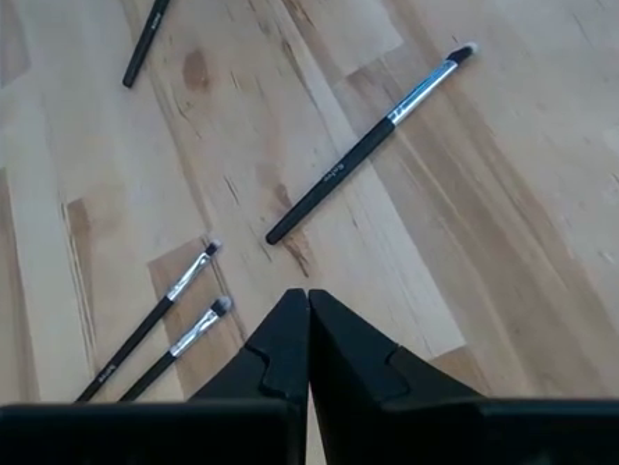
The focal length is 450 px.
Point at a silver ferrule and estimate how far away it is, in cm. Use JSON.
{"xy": [443, 73], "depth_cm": 21.6}
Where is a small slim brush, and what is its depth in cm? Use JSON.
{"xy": [220, 309], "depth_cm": 22.6}
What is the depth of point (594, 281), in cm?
17.5
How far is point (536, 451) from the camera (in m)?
0.035
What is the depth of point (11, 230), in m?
0.294
